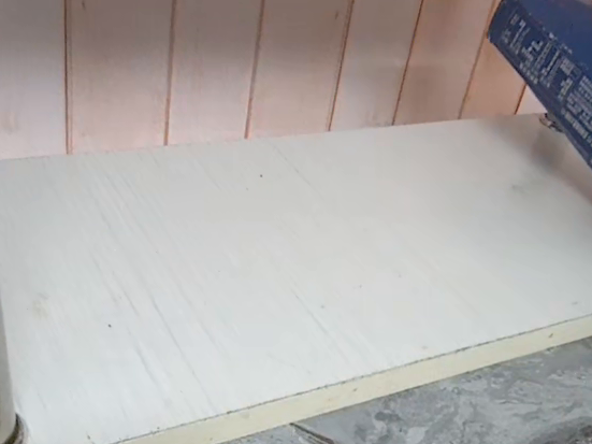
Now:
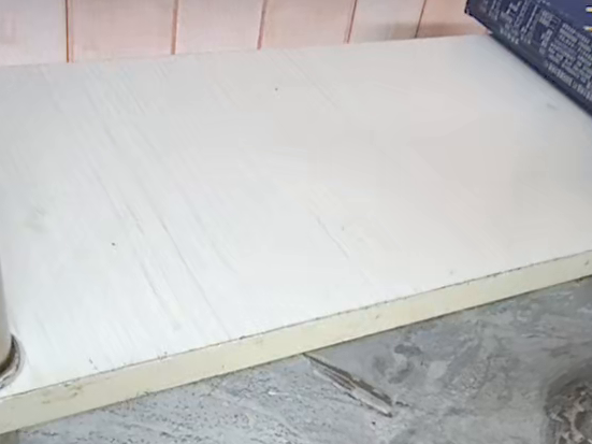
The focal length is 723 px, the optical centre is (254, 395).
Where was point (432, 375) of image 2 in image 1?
[410, 441]
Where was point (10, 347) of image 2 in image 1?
[14, 425]
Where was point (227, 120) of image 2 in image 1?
[215, 207]
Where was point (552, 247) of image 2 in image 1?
[518, 322]
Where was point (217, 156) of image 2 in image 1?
[206, 240]
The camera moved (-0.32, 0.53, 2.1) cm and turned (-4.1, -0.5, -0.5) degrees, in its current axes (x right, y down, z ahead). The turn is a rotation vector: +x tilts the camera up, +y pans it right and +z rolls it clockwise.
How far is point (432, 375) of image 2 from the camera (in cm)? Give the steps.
In image 1: (410, 441)
Lens distortion: small
Corrected for the turn = (410, 441) rotated by (4.1, 0.5, 0.5) degrees = (416, 391)
Disparity in x = 416 - 432 = -16 px
Pixels from centre = 416 - 254 = 162 px
Depth = (focal length × move right - pixels from centre × move ahead) / disparity = (723 × (-0.32) - 162 × 2.1) / (-16) = (-231.36 - 340.2) / (-16) = -571.56 / (-16) = 35.7 cm
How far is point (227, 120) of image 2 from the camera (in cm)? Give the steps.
In image 1: (215, 207)
Lens distortion: small, but non-square pixels can throw off triangulation
Depth ≈ 35.7 cm
